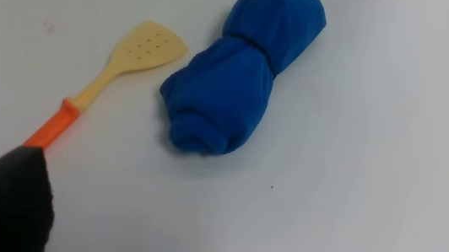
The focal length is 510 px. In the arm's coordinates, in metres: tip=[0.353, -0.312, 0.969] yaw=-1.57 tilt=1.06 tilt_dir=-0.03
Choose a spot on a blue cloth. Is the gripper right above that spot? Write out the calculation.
Blue cloth: at (245, 63)
Going straight down, the gripper lands: below the image
Error right in the image: about -0.002 m
Error up in the image: about 0.173 m
Image right, in the arm's axes = (cos(yaw), sin(yaw)) = (cos(-1.57), sin(-1.57)) = (0.001, -1.000)
Image up, in the arm's axes = (-sin(yaw), cos(yaw)) = (1.000, 0.001)
Move = error right * image right + error up * image up = -0.002 * (0.001, -1.000) + 0.173 * (1.000, 0.001) = (0.173, 0.002) m
Goal = tip + move = (0.353, -0.312) + (0.173, 0.002) = (0.526, -0.310) m
Length of the move = sqrt(0.173^2 + 0.002^2) = 0.173 m
Lined up (within 0.02 m)? 0.173 >= 0.02, so no
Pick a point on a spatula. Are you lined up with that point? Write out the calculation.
Spatula: at (123, 65)
Going straight down, the gripper lands: below the image
Error right in the image: about -0.100 m
Error up in the image: about 0.197 m
Image right, in the arm's axes = (cos(yaw), sin(yaw)) = (cos(-1.57), sin(-1.57)) = (0.001, -1.000)
Image up, in the arm's axes = (-sin(yaw), cos(yaw)) = (1.000, 0.001)
Move = error right * image right + error up * image up = -0.100 * (0.001, -1.000) + 0.197 * (1.000, 0.001) = (0.197, 0.100) m
Goal = tip + move = (0.353, -0.312) + (0.197, 0.100) = (0.550, -0.212) m
Length of the move = sqrt(0.197^2 + 0.100^2) = 0.221 m
Lined up (within 0.02 m)? 0.221 >= 0.02, so no
